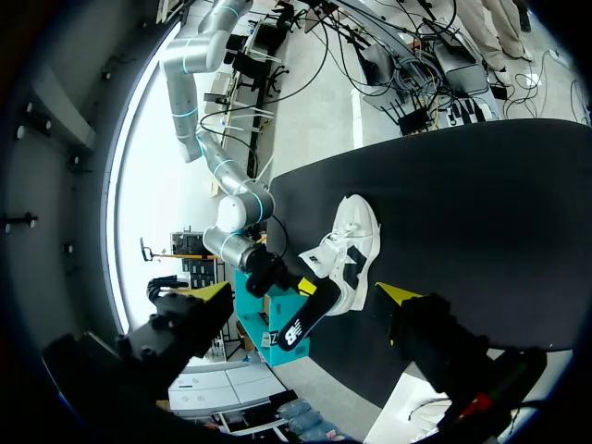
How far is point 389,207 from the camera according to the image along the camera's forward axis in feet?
1.281

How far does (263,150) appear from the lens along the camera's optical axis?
316.4 cm

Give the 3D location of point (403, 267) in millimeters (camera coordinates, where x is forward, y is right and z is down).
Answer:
(351, 206, 107)

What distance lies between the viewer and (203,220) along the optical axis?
2.948 m

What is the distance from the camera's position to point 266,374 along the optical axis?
248.6 cm

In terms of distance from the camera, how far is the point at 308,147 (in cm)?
205.1

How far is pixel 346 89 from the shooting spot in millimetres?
1559

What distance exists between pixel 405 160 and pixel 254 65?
333.4 centimetres

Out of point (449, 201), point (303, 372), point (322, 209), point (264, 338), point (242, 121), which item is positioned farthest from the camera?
point (242, 121)

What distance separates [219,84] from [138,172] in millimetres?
2273

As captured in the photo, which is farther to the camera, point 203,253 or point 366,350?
point 203,253

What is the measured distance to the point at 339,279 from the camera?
0.382 m

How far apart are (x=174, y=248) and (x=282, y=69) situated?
3543 mm

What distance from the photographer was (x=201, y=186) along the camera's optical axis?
2.931 metres

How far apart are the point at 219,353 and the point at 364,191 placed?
3678 millimetres

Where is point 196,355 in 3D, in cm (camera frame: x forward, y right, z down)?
(6.3, -5.0, 6.6)

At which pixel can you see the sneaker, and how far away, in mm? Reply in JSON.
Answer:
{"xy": [356, 231], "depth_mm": 392}

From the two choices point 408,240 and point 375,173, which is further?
point 375,173
